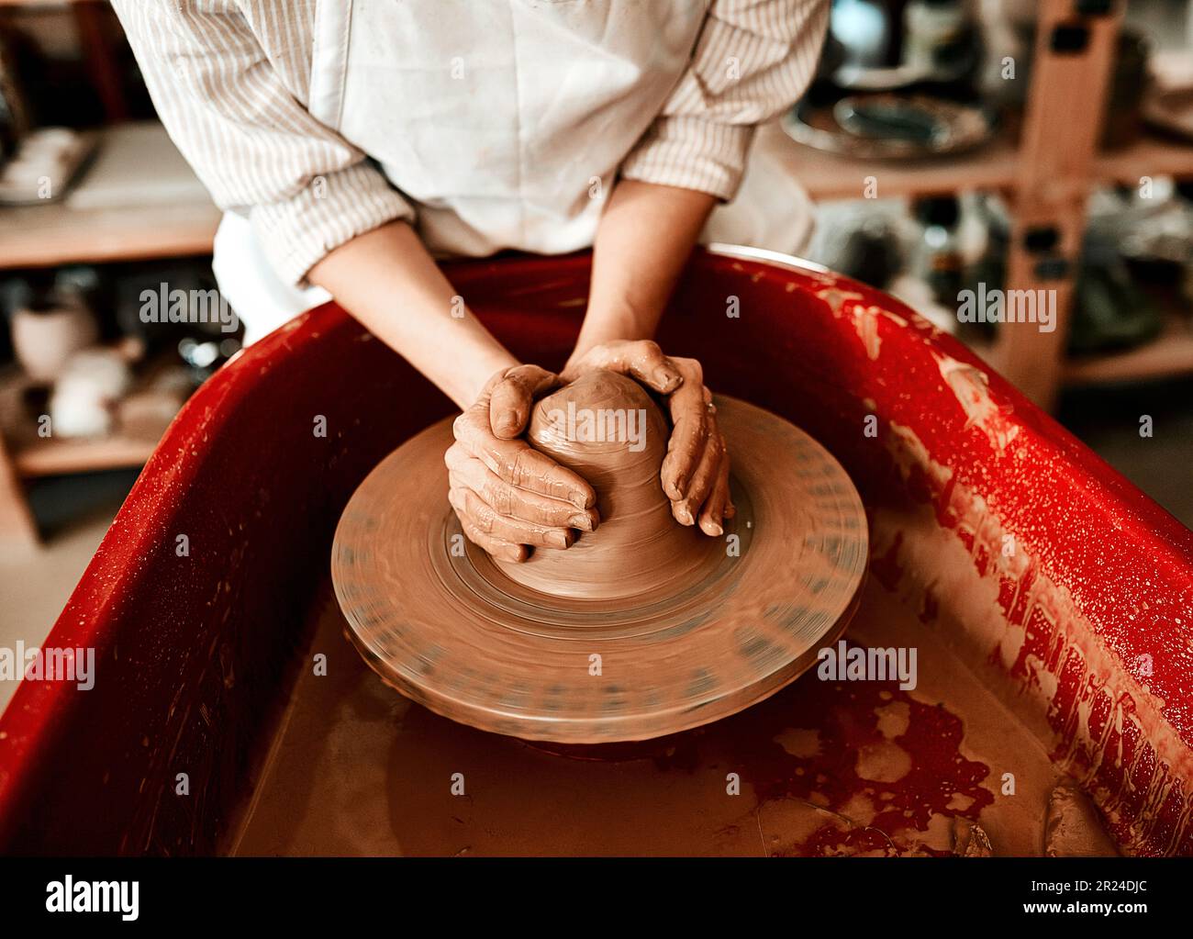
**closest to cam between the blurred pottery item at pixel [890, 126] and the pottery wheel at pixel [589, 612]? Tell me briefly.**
The pottery wheel, it seems.

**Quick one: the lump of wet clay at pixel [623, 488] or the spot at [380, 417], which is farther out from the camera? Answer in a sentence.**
That would be the spot at [380, 417].

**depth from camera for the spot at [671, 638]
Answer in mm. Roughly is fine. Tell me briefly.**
903 millimeters, roughly.

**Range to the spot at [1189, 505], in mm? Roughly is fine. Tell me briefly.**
About 1576 millimeters.

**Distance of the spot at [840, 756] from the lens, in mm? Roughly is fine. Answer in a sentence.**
It's 928 millimeters away.

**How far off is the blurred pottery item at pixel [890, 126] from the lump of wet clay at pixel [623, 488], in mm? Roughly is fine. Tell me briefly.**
Looks like 849 millimeters.

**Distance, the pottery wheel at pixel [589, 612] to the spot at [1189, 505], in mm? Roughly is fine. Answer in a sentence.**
I get 904 millimeters.

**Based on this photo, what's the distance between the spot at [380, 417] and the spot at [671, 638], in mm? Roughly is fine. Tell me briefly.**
About 313 millimeters, straight-line.

